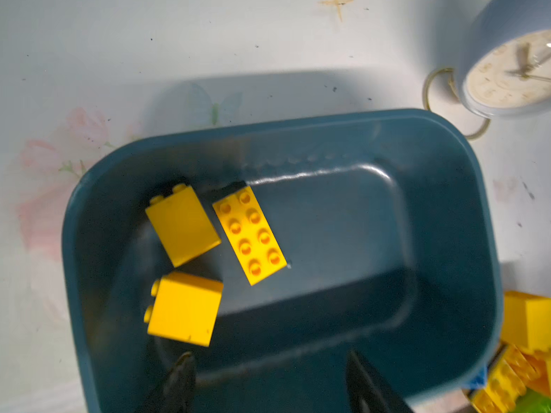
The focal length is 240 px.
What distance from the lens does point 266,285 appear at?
0.605 ft

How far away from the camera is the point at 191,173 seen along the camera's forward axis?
6.35 inches

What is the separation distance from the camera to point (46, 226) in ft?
0.531

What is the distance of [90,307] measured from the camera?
0.373ft

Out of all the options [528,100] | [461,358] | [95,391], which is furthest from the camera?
[528,100]

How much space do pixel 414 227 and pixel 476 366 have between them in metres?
0.096

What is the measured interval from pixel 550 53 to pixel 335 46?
146 millimetres

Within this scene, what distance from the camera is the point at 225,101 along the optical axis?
7.69 inches

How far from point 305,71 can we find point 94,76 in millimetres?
162

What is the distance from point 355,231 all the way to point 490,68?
147mm

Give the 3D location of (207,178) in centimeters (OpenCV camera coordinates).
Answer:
(-5.0, -1.8, 17.5)

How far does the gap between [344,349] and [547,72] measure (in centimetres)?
24.2

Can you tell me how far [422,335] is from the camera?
7.00 inches

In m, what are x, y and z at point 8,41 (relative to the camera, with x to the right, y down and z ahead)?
(-0.183, -0.106, 0.168)

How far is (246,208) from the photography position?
175 mm

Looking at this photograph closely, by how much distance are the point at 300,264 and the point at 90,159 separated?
6.84 inches

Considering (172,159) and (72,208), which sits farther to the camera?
(172,159)

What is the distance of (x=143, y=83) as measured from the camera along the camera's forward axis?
18.4 centimetres

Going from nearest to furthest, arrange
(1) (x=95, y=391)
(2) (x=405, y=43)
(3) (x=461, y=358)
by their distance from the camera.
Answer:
(1) (x=95, y=391) < (3) (x=461, y=358) < (2) (x=405, y=43)

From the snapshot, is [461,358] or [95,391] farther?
[461,358]

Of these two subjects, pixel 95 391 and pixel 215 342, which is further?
pixel 215 342

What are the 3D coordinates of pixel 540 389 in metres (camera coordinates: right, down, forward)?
(0.232, 0.149, 0.200)

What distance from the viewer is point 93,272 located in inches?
4.80
